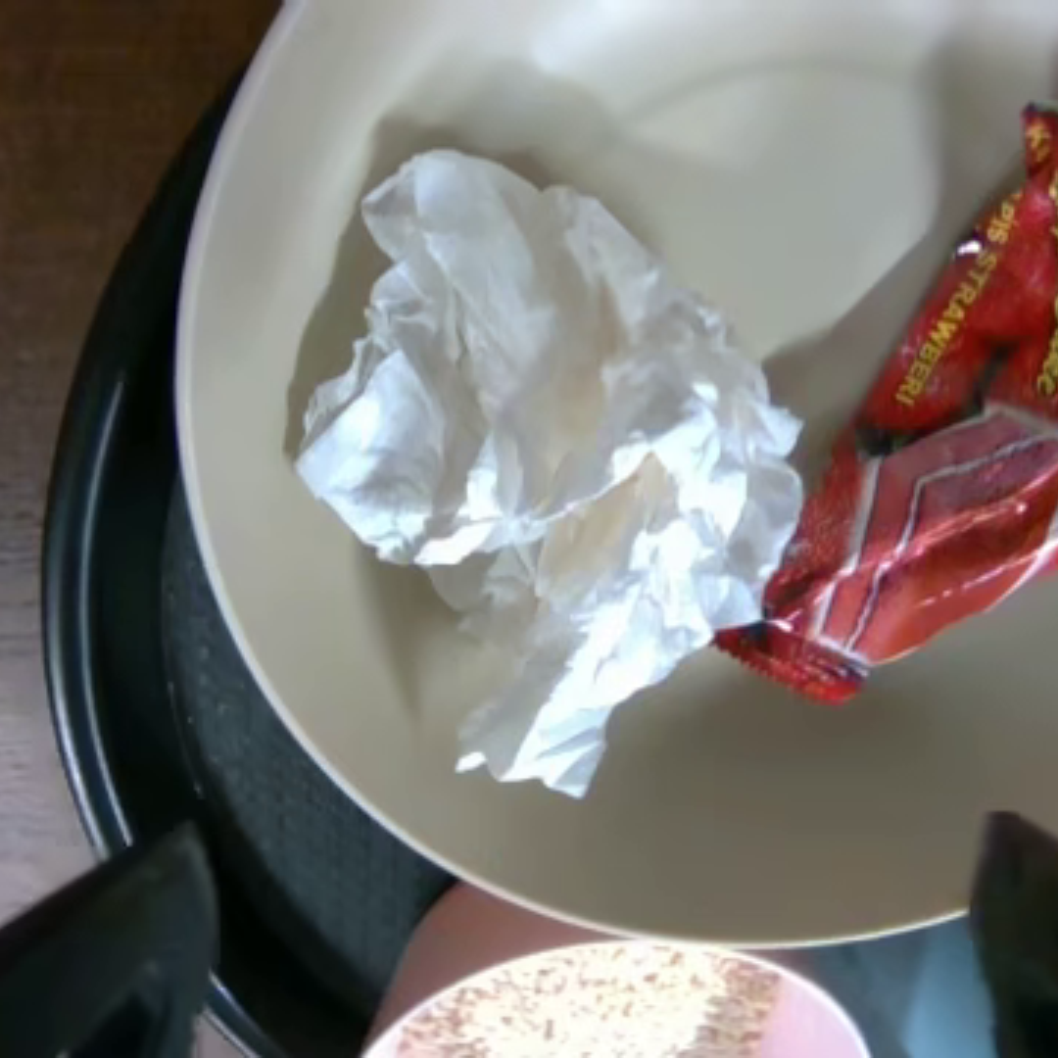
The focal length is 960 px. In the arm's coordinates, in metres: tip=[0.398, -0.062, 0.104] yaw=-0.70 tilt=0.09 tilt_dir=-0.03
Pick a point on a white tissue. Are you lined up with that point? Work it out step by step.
White tissue: at (548, 436)
Going straight down, the gripper lands at: (565, 597)
Offset right in the picture ≈ -0.002 m
Offset up in the picture ≈ 0.024 m
Picture right, in the arm's axes = (cos(yaw), sin(yaw)) = (cos(-0.70), sin(-0.70)) = (0.765, -0.644)
Picture up, in the arm's axes = (-sin(yaw), cos(yaw)) = (0.644, 0.765)
Move = offset right × picture right + offset up × picture up = -0.002 × (0.765, -0.644) + 0.024 × (0.644, 0.765) = (0.014, 0.020) m
Target = tip + move = (0.398, -0.062) + (0.014, 0.020) = (0.412, -0.042) m
Length of the move = √(0.014² + 0.020²) = 0.024 m
Lined up (within 0.02 m)? 0.024 ≥ 0.02, so no
